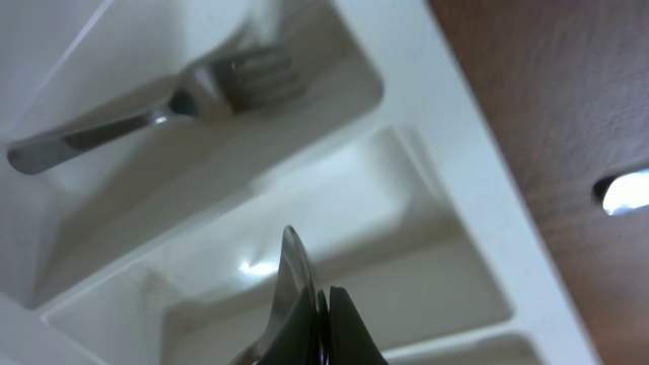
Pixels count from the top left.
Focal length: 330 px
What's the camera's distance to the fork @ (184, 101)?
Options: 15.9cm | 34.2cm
15.9cm
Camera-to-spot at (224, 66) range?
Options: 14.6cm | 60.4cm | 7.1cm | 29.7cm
14.6cm
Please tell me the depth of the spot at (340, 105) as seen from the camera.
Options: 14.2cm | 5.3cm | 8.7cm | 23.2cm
14.2cm
